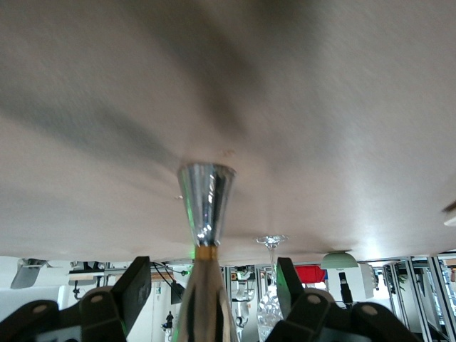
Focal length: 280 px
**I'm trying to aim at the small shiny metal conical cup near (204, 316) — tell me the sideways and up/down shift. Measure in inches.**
left: 0.1 inches and down: 0.4 inches

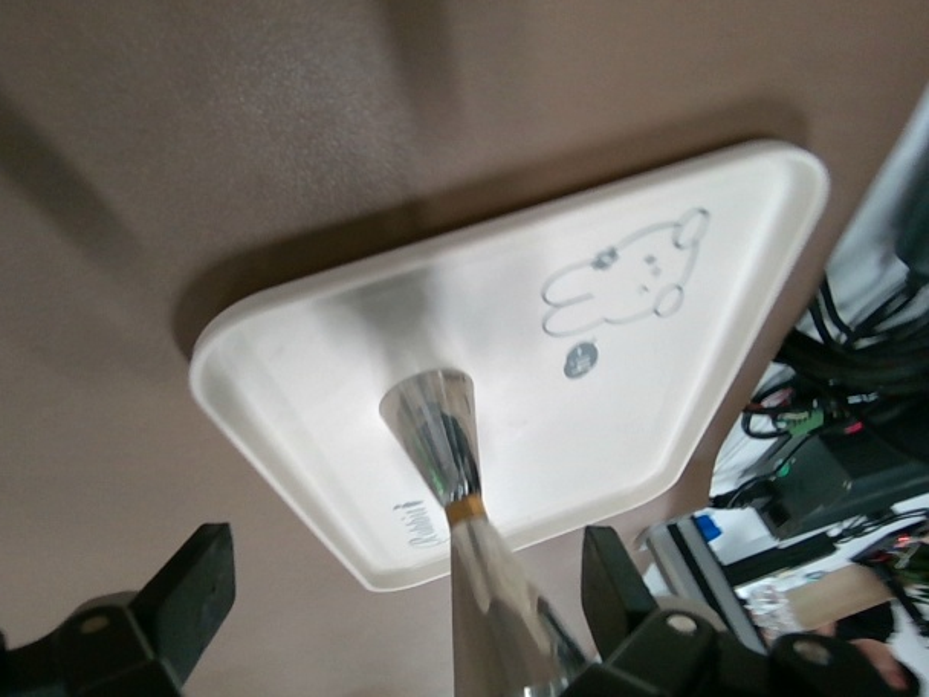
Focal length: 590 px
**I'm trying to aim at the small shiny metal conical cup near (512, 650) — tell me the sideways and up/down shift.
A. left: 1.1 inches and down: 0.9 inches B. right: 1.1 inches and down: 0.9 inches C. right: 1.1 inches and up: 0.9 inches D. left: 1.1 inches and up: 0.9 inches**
B.

